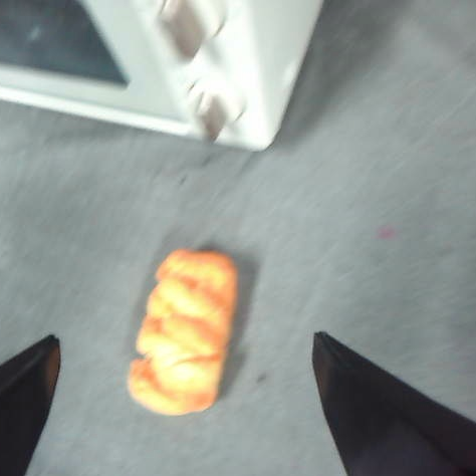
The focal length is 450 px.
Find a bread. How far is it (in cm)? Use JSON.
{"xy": [185, 331], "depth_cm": 28.5}
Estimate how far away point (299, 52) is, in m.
0.33
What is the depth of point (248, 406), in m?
0.30
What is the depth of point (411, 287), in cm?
30.0
